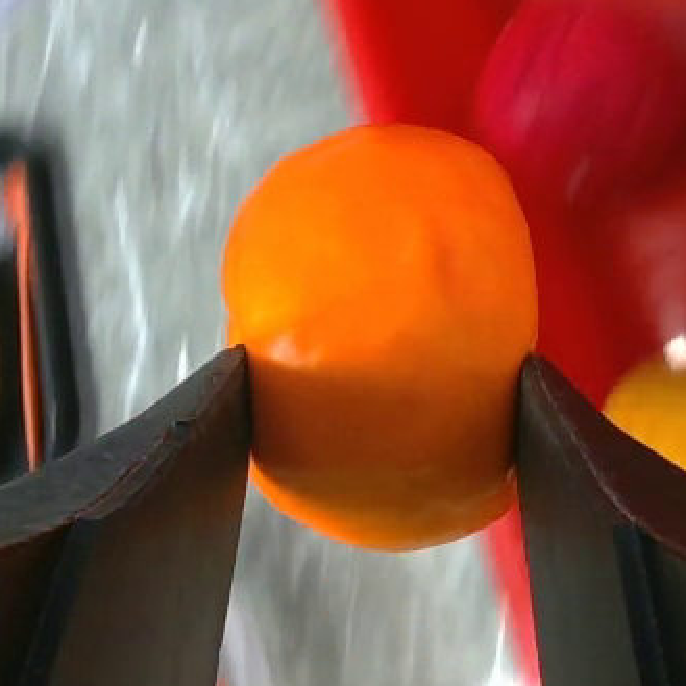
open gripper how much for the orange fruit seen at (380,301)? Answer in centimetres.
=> 5.5 cm.
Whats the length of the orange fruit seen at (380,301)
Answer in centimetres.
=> 7.6 cm.
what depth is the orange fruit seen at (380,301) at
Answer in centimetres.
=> 13.3 cm.
